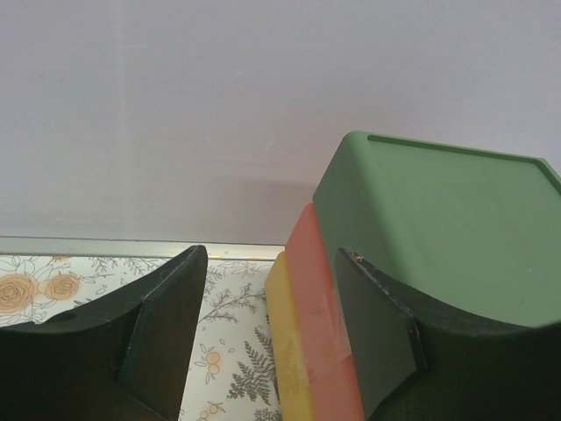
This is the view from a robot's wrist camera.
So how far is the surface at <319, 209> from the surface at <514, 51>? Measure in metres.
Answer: 0.213 metres
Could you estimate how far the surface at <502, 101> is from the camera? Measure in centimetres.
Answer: 32.4 centimetres
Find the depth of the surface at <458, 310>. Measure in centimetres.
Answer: 8.2 centimetres
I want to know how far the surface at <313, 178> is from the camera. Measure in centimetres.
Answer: 37.1 centimetres
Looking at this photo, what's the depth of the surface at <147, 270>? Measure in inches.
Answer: 14.3 inches
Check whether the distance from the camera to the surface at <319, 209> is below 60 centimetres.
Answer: yes
